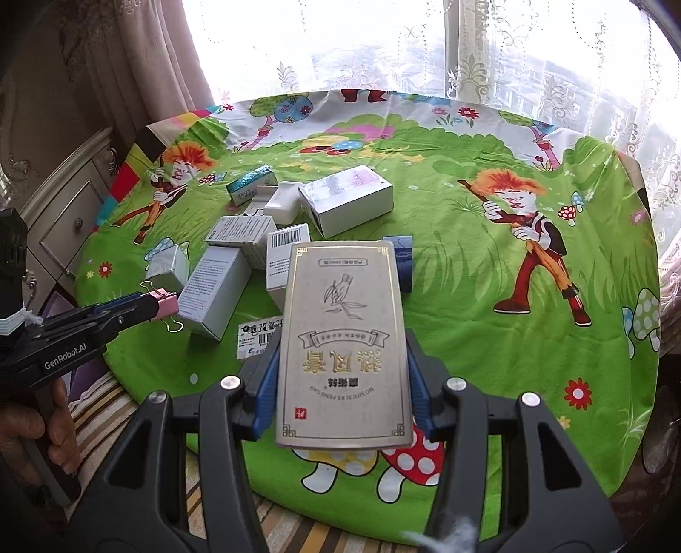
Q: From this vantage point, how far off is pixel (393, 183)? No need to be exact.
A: I'd estimate 0.34 m.
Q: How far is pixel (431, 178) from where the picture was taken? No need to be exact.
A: 0.34 m.
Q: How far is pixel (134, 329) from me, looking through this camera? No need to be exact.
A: Maybe 0.23 m.
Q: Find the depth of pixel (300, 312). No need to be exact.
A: 0.11 m from the camera.
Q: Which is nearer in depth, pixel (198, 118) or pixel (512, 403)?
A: Closer: pixel (512, 403)
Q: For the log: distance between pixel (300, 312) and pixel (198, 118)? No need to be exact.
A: That's roughly 0.62 m.
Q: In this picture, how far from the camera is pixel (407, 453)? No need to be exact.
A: It's 0.14 m away.
